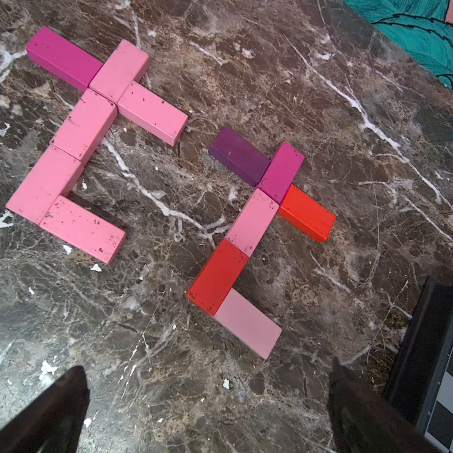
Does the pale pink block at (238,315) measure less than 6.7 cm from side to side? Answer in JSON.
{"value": true}
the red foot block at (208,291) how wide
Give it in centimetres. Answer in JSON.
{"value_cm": 3.0}
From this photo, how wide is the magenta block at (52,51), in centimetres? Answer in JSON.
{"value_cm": 3.2}
